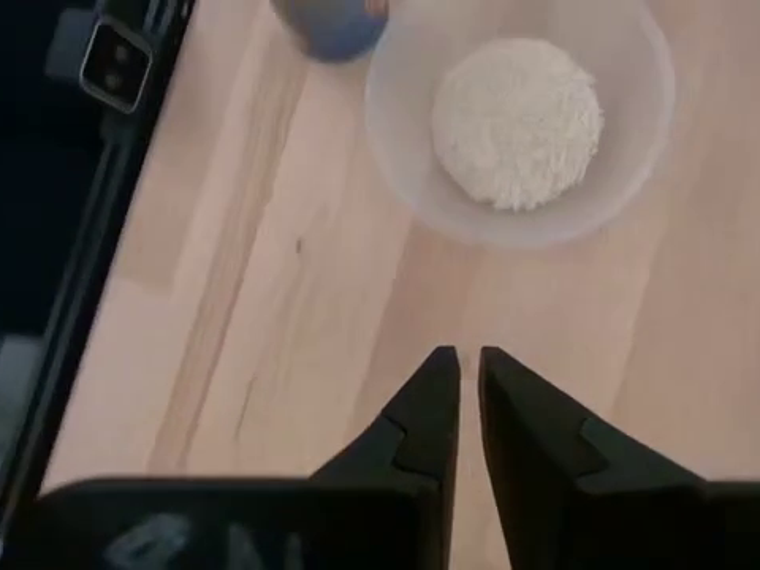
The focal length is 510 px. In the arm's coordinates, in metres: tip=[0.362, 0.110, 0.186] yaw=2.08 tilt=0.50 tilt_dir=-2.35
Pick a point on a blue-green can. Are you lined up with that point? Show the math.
Blue-green can: at (338, 26)
Going straight down, the gripper lands at: (487, 355)
Offset right in the picture ≈ -0.081 m
Offset up in the picture ≈ 0.186 m
Picture right, in the arm's axes = (cos(yaw), sin(yaw)) = (cos(2.08), sin(2.08)) = (-0.487, 0.873)
Picture up, in the arm's axes = (-sin(yaw), cos(yaw)) = (-0.873, -0.487)
Move = offset right × picture right + offset up × picture up = -0.081 × (-0.487, 0.873) + 0.186 × (-0.873, -0.487) = (-0.123, -0.161) m
Goal = tip + move = (0.362, 0.110) + (-0.123, -0.161) = (0.239, -0.051) m
Distance to move = √((-0.123)² + (-0.161)²) = 0.203 m
Lined up (within 0.02 m)? 0.203 ≥ 0.02, so no
